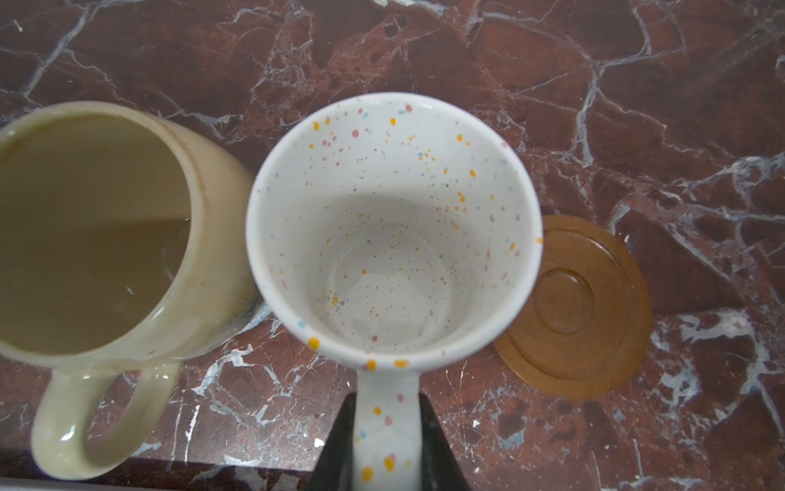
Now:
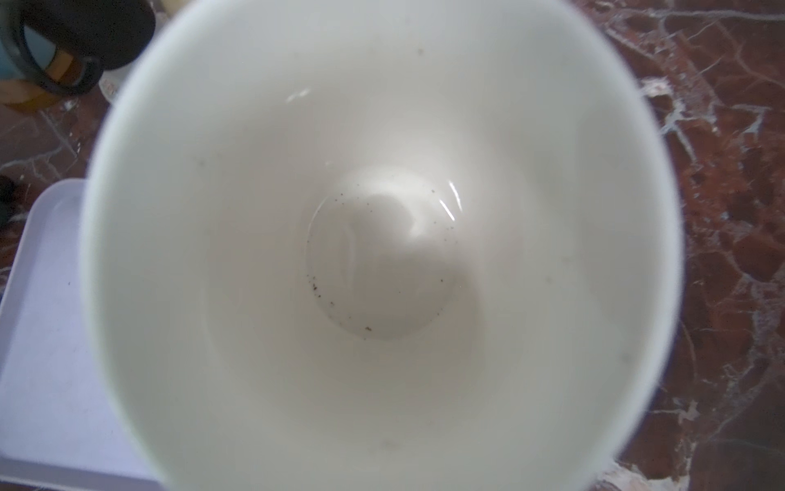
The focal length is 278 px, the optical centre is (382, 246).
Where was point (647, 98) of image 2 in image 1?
[722, 338]
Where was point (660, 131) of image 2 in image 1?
[740, 387]
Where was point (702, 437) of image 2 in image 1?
out of view
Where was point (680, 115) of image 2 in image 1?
[762, 365]
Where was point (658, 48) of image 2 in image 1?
[733, 264]
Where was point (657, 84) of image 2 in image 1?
[734, 317]
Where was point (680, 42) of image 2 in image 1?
[758, 258]
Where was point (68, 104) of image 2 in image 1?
out of view
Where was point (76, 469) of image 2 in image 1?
out of view
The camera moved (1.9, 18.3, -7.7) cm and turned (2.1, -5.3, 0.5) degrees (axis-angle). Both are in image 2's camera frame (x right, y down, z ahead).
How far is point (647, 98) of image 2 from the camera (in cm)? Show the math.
Same point in image 1: (722, 338)
Lens distortion: small, but non-square pixels can throw off triangulation
Depth ≈ 24.1 cm
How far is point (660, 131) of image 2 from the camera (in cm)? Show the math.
Same point in image 1: (740, 387)
Lens distortion: small, but non-square pixels can throw off triangulation
Depth ≈ 23.5 cm
